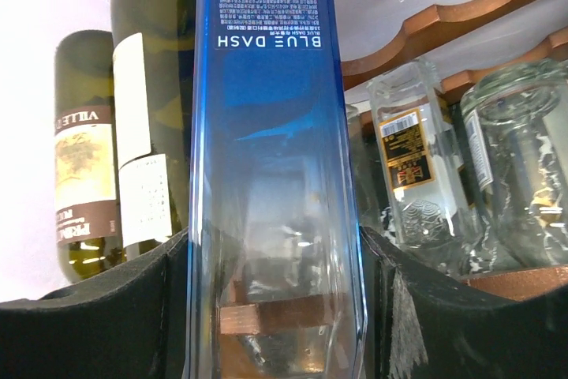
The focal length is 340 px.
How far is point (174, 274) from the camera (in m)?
0.106
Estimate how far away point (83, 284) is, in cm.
8.5
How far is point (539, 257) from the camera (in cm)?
29.9
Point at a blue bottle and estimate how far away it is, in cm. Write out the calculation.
Position in the image: (276, 197)
Endpoints: (190, 189), (353, 189)
Size in the image = 353 - 190 = 163 px
True size ~ 5.8 cm
Depth = focal length * true size / size in the image = 340 * 5.8 / 163 = 12.1 cm
